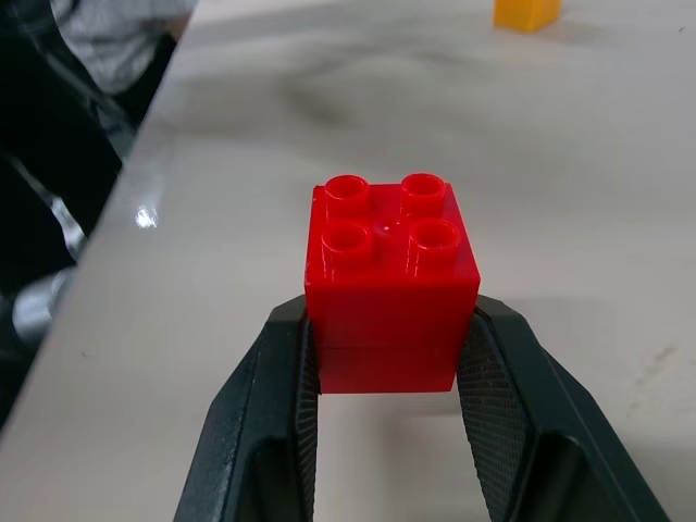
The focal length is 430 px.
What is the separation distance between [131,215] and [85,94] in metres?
1.03

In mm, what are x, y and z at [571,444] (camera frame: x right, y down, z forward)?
(31, 25, 58)

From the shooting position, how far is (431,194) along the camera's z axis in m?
0.08

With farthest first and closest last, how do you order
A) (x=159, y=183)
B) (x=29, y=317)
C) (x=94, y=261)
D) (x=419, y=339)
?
(x=29, y=317), (x=159, y=183), (x=94, y=261), (x=419, y=339)

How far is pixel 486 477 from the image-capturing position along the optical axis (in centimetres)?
7.3

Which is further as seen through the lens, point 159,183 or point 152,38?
point 152,38

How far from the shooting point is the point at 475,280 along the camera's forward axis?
0.241 ft

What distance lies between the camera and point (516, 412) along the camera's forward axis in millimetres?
61

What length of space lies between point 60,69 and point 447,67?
1.06 m

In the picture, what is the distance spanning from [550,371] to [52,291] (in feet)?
1.28

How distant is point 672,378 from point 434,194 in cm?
9.0

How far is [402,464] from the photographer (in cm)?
8.9

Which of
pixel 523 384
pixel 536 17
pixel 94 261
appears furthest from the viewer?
pixel 536 17

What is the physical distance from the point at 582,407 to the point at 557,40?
0.29 m

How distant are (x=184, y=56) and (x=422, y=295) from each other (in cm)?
37.1

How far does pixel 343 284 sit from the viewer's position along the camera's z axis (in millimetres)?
75

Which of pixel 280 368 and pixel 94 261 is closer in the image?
pixel 280 368

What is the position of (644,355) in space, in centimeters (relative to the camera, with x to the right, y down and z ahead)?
(8.6, 2.7, 12.1)

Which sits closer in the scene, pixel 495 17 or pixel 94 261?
pixel 94 261

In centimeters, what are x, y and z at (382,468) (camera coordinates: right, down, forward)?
(0.8, 4.3, 8.9)

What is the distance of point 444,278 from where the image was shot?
2.90 inches

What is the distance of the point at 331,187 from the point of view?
87 millimetres

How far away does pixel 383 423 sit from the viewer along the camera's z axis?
9.6cm
